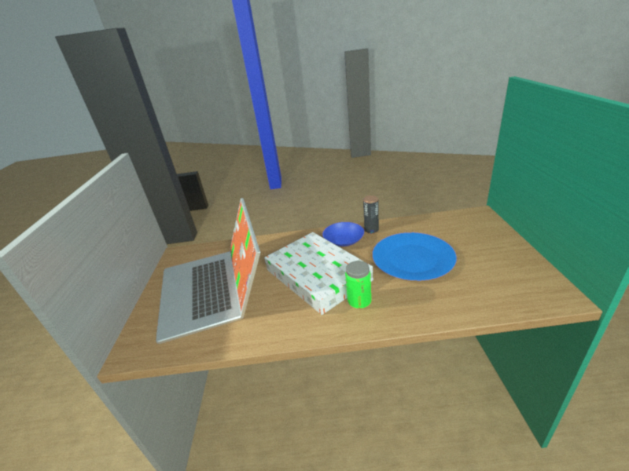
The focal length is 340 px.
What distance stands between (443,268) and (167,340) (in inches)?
31.79

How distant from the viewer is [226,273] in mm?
1125

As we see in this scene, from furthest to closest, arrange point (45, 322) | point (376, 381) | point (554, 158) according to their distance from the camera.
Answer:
point (376, 381) → point (554, 158) → point (45, 322)

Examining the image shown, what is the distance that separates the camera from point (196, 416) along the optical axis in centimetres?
140.2

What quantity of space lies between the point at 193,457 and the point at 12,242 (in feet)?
3.38

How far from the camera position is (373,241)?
3.959 feet

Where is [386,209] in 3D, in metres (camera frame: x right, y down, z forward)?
(0.567, -0.201, 2.690)

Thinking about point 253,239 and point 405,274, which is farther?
point 405,274

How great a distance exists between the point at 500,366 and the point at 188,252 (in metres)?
1.33

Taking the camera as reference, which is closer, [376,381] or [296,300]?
[296,300]

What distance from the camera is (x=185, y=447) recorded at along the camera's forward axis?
50.21 inches

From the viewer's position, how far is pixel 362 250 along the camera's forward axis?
1167 millimetres

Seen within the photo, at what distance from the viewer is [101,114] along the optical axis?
2098 mm

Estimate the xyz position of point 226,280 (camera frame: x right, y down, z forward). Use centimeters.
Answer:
(-28.3, 14.5, 109.4)

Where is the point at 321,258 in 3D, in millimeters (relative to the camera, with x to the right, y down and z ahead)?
(23, 72, 1065)

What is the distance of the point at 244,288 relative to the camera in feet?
3.09

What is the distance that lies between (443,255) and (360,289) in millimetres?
348

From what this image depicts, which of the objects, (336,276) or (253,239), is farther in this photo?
(336,276)

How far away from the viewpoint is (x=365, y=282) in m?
0.89

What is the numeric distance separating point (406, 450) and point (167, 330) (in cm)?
93.8

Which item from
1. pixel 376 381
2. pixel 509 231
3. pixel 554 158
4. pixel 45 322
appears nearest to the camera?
pixel 45 322

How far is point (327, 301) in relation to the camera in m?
0.93

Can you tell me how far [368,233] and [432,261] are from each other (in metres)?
0.26
